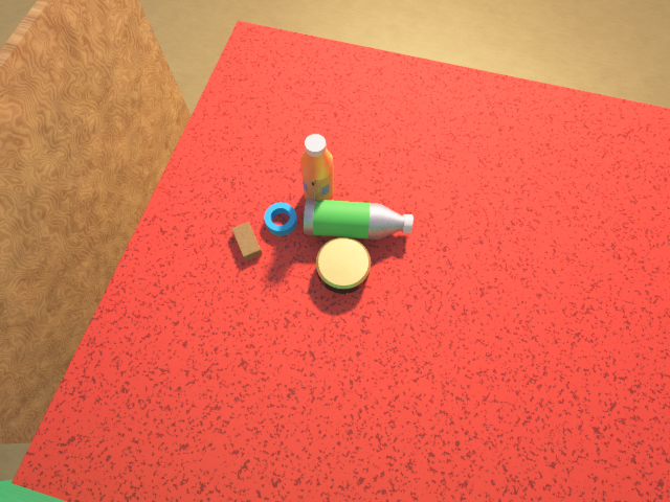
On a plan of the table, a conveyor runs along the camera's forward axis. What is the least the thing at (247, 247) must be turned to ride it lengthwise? About 25 deg.
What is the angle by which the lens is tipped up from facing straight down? About 22 deg.
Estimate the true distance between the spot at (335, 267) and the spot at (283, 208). About 14.1 centimetres.
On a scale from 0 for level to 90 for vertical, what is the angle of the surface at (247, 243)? About 0 deg.
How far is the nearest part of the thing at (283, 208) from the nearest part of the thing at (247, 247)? About 2.4 centimetres.
